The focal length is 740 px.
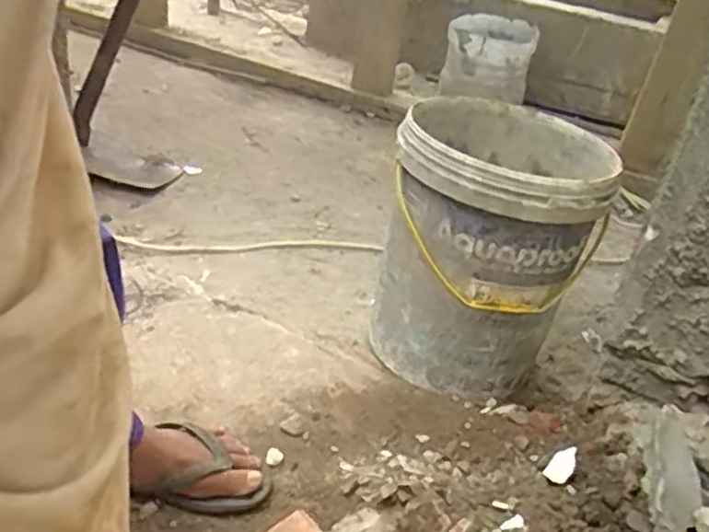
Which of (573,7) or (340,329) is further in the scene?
(573,7)

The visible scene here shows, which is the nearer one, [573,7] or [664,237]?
[664,237]

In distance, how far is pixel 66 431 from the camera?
285 mm

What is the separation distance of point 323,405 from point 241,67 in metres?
1.37

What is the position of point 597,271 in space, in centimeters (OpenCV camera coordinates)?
(48.4, 1.2, 147.5)

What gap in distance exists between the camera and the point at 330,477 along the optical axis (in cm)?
91.7

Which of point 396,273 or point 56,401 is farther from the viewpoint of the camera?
point 396,273

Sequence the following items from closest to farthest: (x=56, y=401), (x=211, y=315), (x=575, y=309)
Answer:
(x=56, y=401)
(x=211, y=315)
(x=575, y=309)

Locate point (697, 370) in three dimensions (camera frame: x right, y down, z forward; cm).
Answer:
(42.0, 12.8, 90.5)

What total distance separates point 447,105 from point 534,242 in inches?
11.45

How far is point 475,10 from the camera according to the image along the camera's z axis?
2.15m

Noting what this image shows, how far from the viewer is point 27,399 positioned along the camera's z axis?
0.870 feet

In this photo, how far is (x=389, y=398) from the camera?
104.6cm

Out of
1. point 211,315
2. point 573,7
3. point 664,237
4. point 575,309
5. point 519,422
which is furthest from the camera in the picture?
point 573,7

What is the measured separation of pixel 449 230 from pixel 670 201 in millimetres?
269

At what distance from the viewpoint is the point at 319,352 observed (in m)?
1.12

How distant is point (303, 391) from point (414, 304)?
199 mm

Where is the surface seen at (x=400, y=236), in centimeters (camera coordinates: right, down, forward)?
(6.3, -4.2, 102.9)

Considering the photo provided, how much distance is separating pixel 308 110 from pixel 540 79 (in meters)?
0.70

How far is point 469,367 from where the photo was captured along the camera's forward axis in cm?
106.0

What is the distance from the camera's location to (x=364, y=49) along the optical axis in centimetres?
209.2

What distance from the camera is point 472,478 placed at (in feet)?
3.04

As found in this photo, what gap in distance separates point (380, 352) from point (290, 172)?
61.9 centimetres
